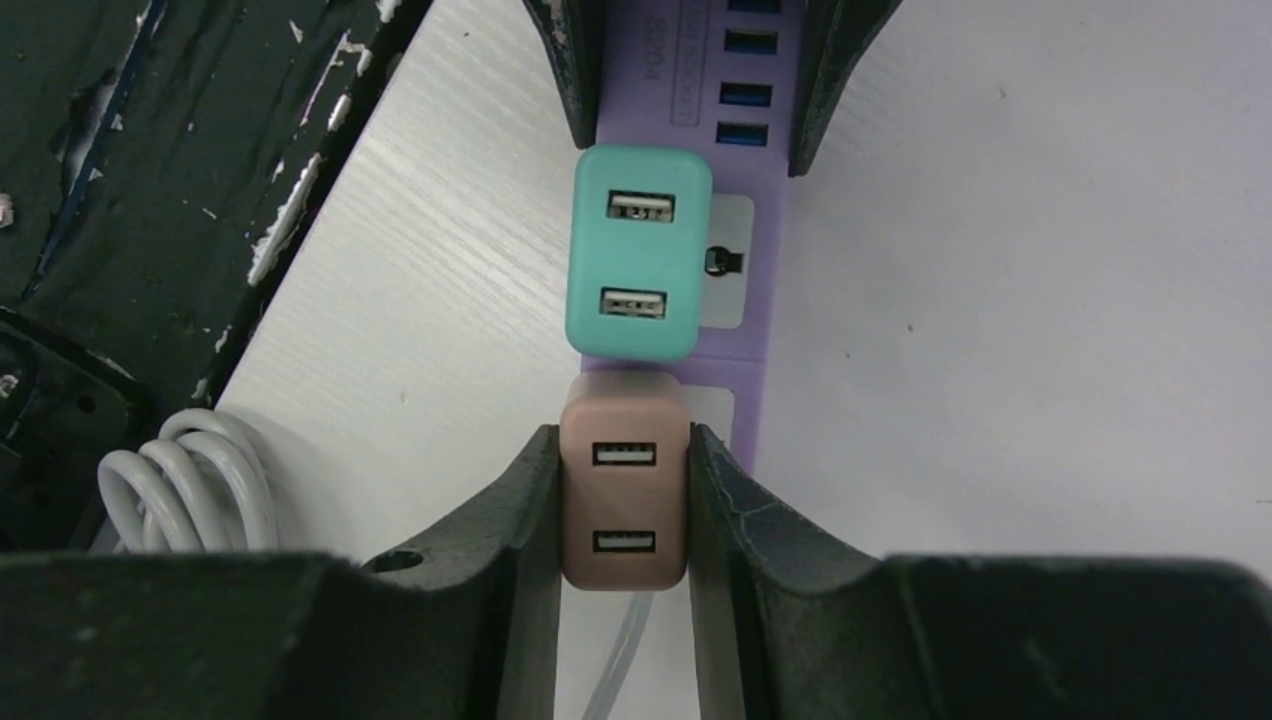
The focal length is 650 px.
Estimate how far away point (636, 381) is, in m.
0.136
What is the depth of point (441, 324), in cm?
20.6
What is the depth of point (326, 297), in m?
0.206
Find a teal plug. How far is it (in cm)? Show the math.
Position in the image: (642, 186)
Edges: (631, 358), (646, 147)
Apparent span = √((646 - 631)² + (358 - 147)²) = 212 px
True span ≈ 3.9 cm
Distance = focal length × true span / apparent span = 650 × 3.9 / 212 = 12.0 cm
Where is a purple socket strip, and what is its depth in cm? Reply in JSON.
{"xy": [674, 66], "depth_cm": 15.6}
